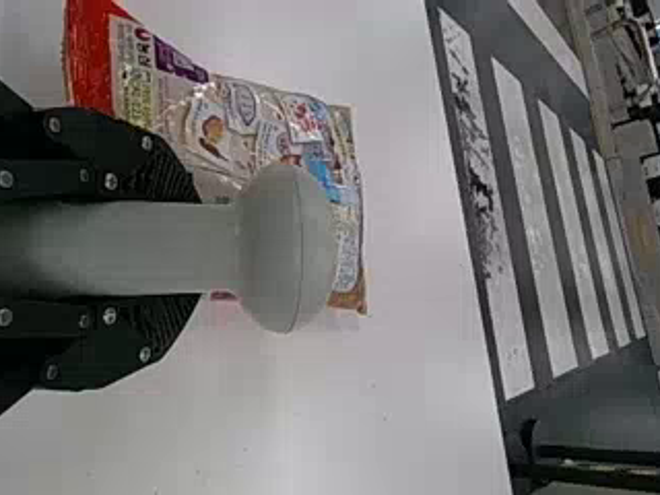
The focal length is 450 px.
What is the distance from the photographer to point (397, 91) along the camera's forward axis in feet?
1.666

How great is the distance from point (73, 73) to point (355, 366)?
27.7cm

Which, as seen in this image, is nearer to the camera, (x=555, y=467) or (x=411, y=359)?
(x=411, y=359)

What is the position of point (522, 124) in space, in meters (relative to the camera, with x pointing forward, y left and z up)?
(3.360, -1.470, 0.935)

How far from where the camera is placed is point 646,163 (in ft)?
24.567

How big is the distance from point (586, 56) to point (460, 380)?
22.197 feet

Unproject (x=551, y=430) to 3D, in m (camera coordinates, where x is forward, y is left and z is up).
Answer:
(2.555, -1.287, -1.061)

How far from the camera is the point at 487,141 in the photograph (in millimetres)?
2760

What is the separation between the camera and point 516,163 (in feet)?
10.052

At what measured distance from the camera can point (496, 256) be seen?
8.135 ft

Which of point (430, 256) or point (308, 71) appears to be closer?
point (308, 71)

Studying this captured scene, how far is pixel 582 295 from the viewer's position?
3.577 metres

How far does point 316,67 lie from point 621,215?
6276 millimetres

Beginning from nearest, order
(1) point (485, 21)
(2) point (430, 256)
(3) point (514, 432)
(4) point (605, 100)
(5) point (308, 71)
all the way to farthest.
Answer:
(5) point (308, 71)
(2) point (430, 256)
(3) point (514, 432)
(1) point (485, 21)
(4) point (605, 100)

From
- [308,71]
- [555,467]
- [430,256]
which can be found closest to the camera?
[308,71]

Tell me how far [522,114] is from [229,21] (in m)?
3.548

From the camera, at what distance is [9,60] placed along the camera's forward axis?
24.4cm

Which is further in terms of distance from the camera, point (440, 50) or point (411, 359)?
point (440, 50)

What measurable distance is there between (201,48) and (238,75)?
0.033 metres

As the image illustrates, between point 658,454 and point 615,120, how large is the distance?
5.226 meters

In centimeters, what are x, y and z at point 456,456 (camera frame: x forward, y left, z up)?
(44.1, -12.6, -20.8)

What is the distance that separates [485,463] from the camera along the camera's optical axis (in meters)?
0.479

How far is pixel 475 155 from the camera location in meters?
2.568
